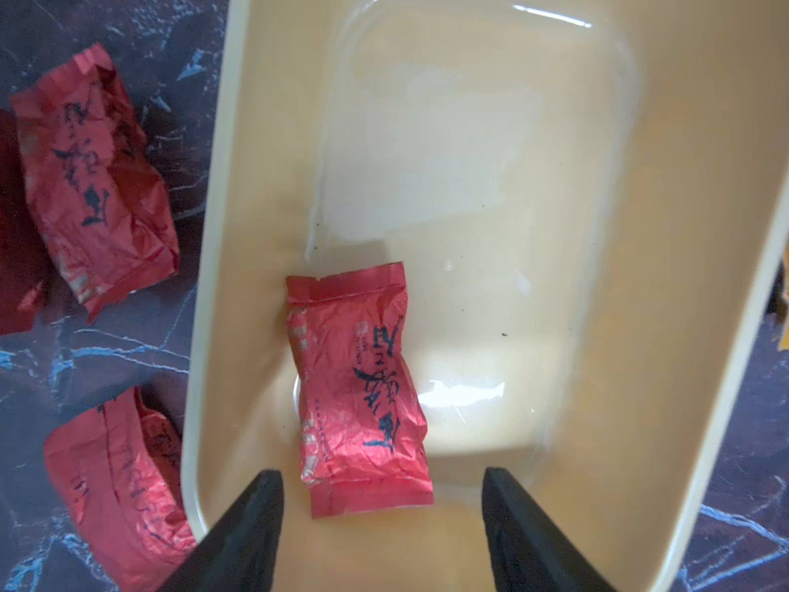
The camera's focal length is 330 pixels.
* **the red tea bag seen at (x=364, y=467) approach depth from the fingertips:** 30 mm
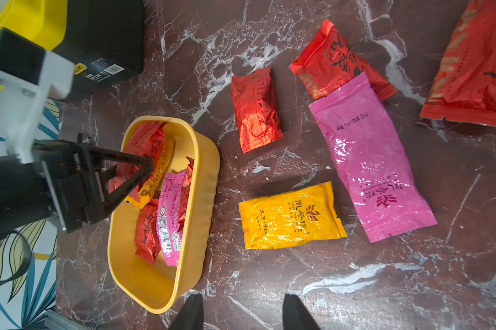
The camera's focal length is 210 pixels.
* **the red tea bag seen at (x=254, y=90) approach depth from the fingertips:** 216 mm
